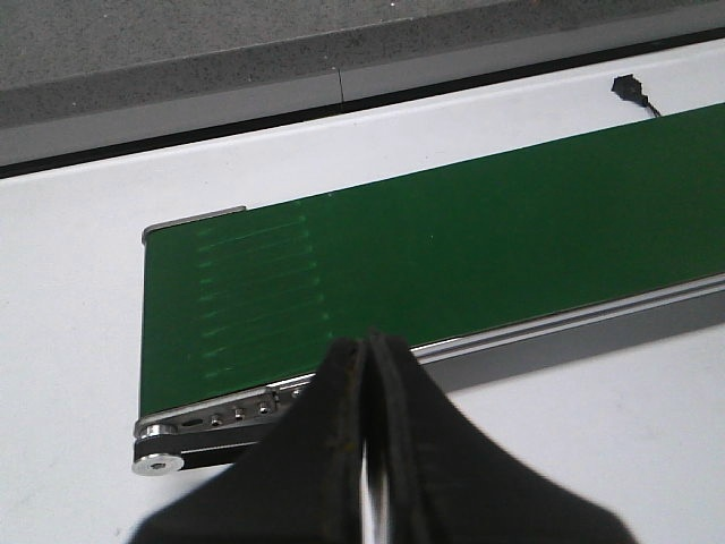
closer to camera (point (662, 401) vs point (352, 88)) ... point (662, 401)
closer to camera (point (657, 18) vs point (418, 452)) ... point (418, 452)
closer to camera (point (176, 402) vs point (172, 256)) ... point (176, 402)
straight-line distance point (662, 401) to point (638, 257) (centimeters) ... 9.9
point (638, 257) depth from viewpoint (centimeters) ... 36.7
